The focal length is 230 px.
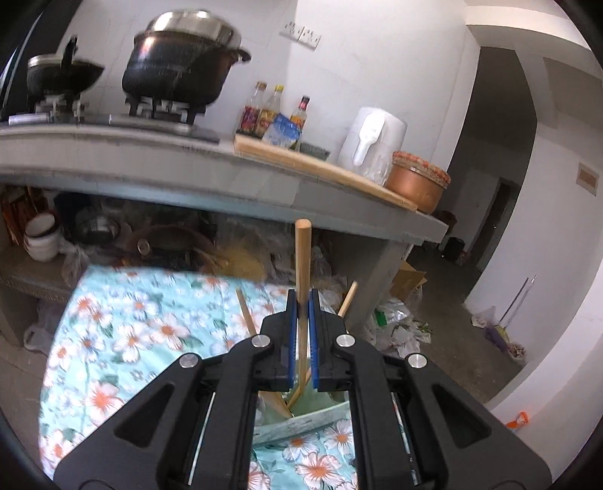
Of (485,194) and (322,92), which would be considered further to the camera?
(485,194)

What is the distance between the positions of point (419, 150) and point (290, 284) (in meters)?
1.136

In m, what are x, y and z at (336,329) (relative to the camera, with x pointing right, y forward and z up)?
(0.014, 0.091, -0.037)

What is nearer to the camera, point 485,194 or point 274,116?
point 274,116

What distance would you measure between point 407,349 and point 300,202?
1200mm

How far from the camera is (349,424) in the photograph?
272mm

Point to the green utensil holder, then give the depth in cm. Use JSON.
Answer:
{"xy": [302, 418], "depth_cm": 16.4}

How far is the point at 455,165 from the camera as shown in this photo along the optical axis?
3.952 metres

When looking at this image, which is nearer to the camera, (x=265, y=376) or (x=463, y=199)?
(x=265, y=376)

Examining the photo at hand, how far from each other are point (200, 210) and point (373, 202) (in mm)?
635

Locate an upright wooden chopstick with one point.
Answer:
[302,260]

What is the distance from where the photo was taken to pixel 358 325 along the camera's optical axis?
853mm

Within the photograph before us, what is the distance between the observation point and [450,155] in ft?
4.511

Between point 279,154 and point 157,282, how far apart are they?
323mm

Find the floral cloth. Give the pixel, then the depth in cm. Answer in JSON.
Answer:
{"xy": [124, 339], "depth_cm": 24.7}

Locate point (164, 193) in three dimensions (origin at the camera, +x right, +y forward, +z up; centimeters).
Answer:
(-22.8, 32.8, 7.7)

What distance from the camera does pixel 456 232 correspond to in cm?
406.3

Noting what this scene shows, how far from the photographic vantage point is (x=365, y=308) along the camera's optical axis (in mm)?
804

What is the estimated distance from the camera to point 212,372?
0.216 ft

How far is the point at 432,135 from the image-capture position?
3.982 ft
